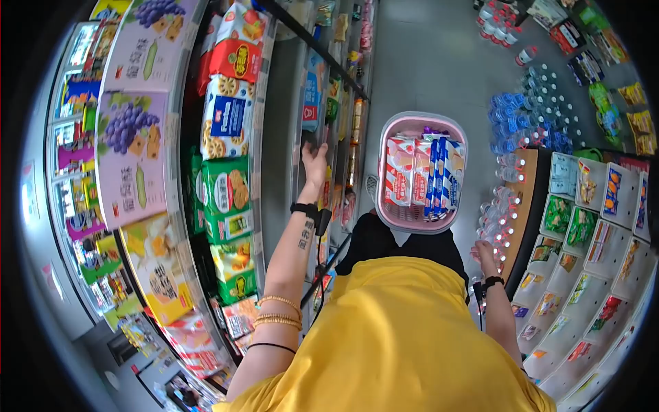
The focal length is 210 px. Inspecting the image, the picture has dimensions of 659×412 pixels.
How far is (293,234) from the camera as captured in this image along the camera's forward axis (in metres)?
0.454

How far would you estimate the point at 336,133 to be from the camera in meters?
0.881

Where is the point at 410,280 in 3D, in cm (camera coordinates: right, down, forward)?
(14.2, 16.4, 40.5)

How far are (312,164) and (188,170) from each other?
1.008 feet

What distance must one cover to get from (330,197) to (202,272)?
0.614 meters

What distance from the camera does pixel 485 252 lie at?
22.26 inches

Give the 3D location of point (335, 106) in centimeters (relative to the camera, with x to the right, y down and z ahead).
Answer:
(-3.0, -39.5, 81.4)

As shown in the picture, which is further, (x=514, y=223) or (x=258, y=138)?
(x=514, y=223)

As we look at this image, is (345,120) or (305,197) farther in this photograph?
(345,120)

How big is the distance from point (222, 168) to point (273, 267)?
0.732 feet

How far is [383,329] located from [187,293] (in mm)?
373

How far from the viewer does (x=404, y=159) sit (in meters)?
0.678

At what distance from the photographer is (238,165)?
1.235ft

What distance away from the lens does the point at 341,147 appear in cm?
104.5

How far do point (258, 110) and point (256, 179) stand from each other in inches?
5.74

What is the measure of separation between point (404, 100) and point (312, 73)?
1.227 meters

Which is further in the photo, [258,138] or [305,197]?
[305,197]

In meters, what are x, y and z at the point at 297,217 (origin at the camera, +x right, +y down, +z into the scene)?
(-0.104, 0.036, 0.479)

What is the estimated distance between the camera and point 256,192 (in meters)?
0.426

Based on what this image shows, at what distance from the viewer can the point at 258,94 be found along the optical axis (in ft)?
1.200

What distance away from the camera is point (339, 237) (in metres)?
1.253
